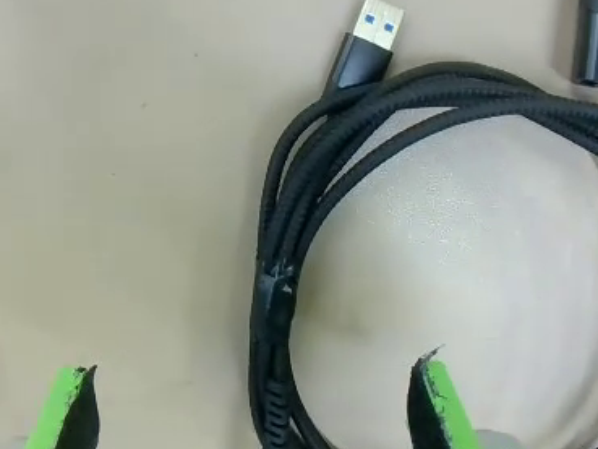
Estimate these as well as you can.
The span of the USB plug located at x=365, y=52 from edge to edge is 0.014 m.
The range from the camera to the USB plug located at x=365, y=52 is 0.154 m.
